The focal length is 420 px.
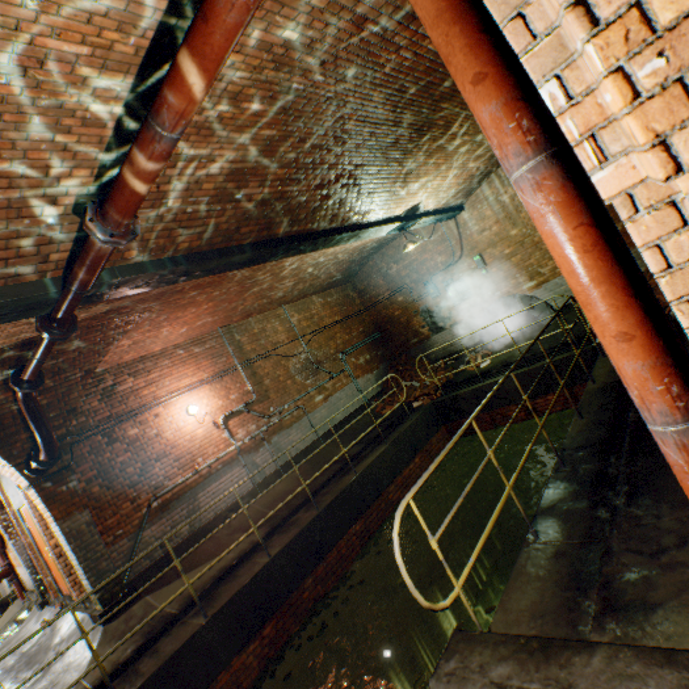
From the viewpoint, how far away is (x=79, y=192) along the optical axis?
3532 millimetres

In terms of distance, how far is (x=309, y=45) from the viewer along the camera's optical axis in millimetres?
3265

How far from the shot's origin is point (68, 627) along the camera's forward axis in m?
8.56

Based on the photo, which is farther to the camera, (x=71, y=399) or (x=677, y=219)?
(x=71, y=399)

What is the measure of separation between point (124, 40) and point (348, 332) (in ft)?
38.0

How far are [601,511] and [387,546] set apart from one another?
5.96 meters

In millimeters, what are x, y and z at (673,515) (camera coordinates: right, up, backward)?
(2537, -1303, -3161)

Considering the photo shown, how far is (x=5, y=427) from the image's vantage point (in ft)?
22.8

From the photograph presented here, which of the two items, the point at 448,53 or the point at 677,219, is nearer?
the point at 677,219

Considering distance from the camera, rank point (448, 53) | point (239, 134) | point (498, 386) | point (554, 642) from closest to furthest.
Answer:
point (448, 53), point (554, 642), point (239, 134), point (498, 386)

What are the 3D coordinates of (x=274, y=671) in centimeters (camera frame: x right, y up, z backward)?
(-100, -480, -651)

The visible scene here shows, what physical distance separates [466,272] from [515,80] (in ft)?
37.2

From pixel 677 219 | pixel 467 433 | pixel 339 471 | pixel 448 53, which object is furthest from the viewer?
pixel 467 433

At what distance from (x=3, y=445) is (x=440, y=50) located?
8.37m

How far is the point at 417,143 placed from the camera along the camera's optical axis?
21.1 feet

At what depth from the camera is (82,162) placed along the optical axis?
3.29 metres

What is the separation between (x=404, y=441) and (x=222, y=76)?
8.80 m

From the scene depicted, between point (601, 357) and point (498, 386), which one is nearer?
point (498, 386)

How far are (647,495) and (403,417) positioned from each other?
826 centimetres

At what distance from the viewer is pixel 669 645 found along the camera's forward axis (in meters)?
2.35

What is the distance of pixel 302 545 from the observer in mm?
7715

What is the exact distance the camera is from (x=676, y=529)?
3021 millimetres

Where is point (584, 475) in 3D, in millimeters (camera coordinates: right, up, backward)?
(2646, -1428, -4547)
